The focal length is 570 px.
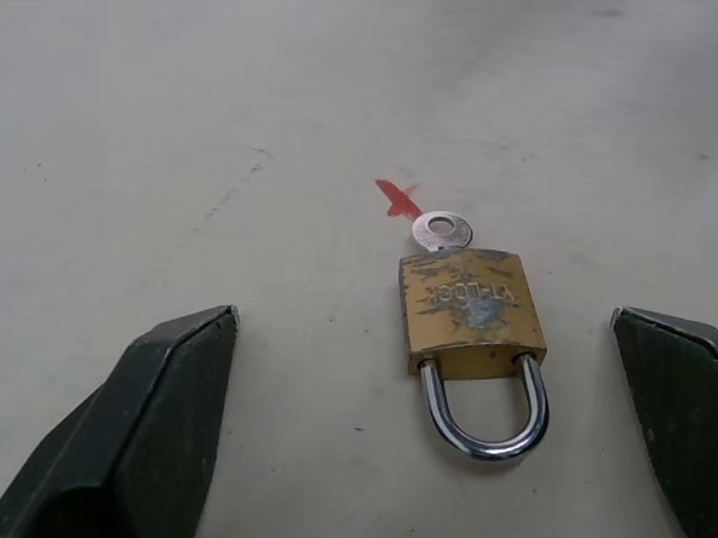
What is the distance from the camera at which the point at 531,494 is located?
0.271ft

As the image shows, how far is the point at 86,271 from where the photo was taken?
0.115 meters

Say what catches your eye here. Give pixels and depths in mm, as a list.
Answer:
- key (440, 233): 119 mm

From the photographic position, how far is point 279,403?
0.095 m

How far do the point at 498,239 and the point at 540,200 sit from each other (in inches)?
0.65

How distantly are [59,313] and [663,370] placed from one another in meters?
0.107

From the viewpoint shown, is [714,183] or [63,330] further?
[714,183]

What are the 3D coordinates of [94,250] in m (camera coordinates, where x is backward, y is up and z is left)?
(-0.119, 0.004, 0.055)

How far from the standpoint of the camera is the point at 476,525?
0.264 feet

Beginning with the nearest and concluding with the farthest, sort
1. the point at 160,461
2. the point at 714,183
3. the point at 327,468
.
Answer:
1. the point at 160,461
2. the point at 327,468
3. the point at 714,183

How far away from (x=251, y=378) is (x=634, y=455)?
2.57 inches

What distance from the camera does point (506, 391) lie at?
0.307ft

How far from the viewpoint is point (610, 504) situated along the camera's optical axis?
0.082m

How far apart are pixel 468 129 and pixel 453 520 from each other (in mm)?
99

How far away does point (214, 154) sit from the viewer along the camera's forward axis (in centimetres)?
14.0

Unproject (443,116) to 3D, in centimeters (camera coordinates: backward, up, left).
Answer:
(-15.0, 4.0, -2.2)

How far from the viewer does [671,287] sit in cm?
10.9

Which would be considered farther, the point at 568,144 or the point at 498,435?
the point at 568,144
